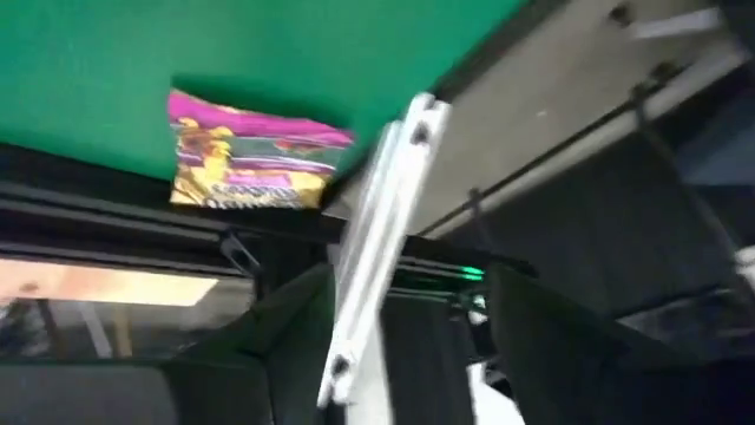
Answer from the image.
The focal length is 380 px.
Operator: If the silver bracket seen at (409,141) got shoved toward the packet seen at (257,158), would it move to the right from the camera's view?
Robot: no
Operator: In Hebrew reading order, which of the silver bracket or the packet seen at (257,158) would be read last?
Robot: the packet
